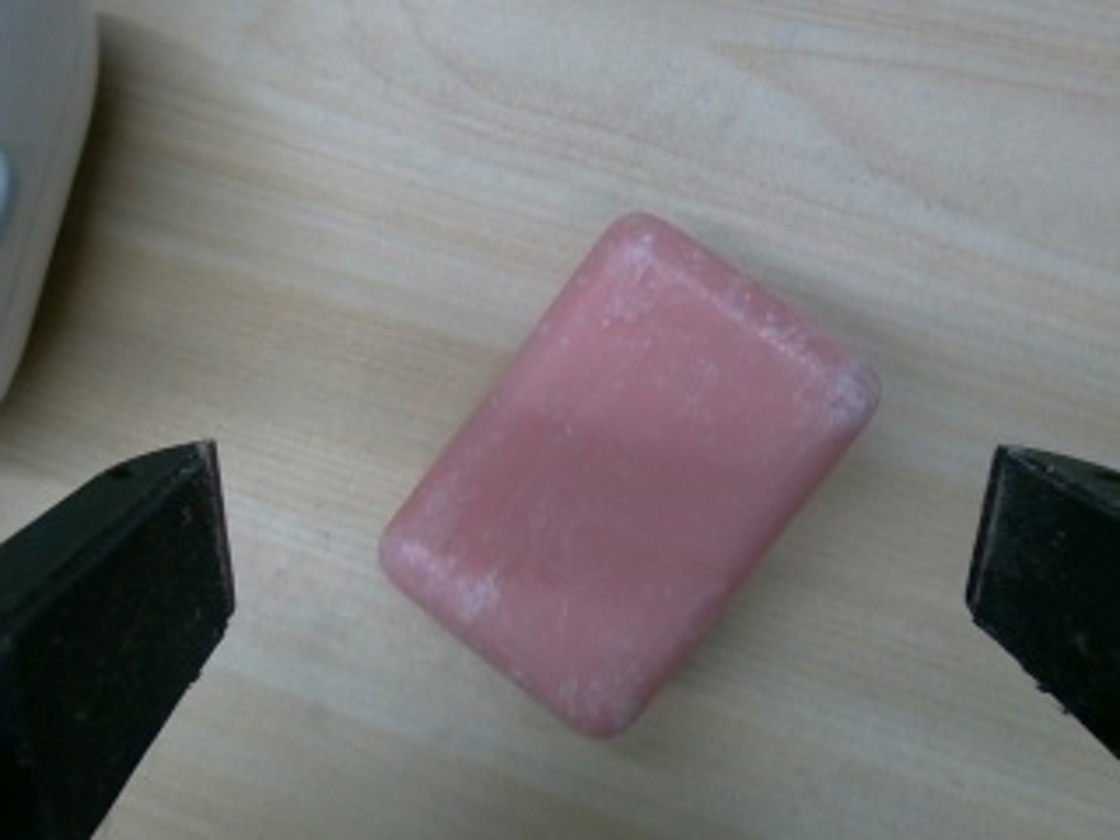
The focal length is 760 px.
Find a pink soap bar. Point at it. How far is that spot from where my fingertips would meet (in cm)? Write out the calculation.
Where the fingertips would meet: at (587, 463), depth ≈ 11.2 cm
Pink soap bar: at (670, 418), depth ≈ 11.9 cm
Forward = object depth - fingertip depth = 11.9 - 11.2 = 0.7 cm
Right of the fingertips ≈ 1.4 cm
Down from the fingertips ≈ -0.7 cm
Total distance = √(forward² + right² + down²) = √(0.7² + 1.4² + (-0.7)²) = 1.7 cm
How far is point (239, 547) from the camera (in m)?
0.161
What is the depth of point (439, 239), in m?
0.158
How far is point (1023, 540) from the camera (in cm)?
8.2
